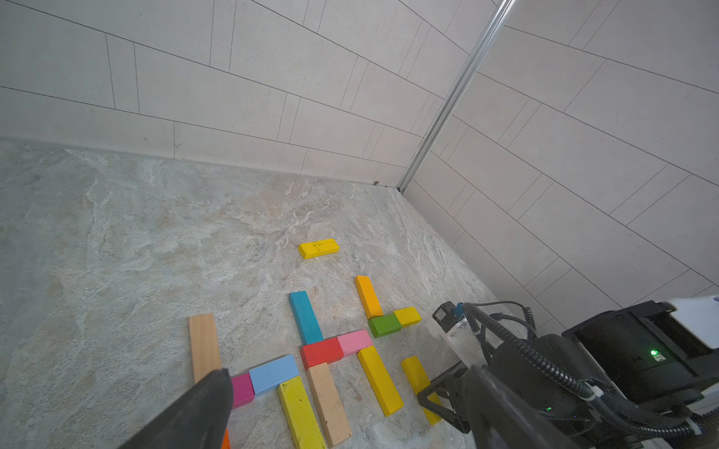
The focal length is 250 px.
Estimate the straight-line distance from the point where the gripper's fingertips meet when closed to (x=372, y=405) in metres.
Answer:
0.321

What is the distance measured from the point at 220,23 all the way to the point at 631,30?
86.7 cm

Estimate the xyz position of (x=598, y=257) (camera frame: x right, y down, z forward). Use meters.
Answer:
(0.605, 0.050, 0.609)

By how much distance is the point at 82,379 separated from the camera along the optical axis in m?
0.250

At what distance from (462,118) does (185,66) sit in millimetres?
799

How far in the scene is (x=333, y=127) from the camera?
0.733 meters

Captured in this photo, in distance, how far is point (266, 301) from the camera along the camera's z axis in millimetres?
401

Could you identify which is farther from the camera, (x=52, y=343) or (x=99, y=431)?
(x=52, y=343)

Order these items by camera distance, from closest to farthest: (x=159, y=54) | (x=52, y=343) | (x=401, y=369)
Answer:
(x=52, y=343) < (x=401, y=369) < (x=159, y=54)

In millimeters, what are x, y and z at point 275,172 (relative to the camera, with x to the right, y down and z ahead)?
(-202, -159, 681)

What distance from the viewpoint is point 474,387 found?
85 millimetres

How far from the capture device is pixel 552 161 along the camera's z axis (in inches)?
26.42

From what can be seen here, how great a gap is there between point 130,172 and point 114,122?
0.111 meters

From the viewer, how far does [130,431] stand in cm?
23.8

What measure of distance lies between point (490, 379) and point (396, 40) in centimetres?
78.0

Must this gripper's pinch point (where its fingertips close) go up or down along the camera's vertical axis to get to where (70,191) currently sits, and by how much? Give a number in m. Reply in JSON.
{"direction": "up", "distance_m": 0.117}

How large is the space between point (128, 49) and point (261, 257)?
0.408 meters

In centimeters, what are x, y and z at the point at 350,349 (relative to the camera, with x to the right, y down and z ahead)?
(0.1, 16.8, 39.6)

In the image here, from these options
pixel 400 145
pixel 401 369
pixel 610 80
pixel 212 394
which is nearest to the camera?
pixel 212 394

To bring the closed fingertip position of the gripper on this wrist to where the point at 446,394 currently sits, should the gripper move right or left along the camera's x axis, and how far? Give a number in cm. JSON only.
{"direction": "right", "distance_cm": 14.1}

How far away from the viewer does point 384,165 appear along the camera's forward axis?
0.936 m

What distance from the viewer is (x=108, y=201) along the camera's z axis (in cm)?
40.5

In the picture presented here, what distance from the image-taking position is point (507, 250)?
76.8 cm

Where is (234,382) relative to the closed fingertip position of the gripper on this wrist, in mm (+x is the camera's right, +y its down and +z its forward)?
(-137, 114, 204)

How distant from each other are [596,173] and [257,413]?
84.1 cm

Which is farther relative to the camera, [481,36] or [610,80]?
[481,36]

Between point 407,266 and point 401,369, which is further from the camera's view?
point 407,266
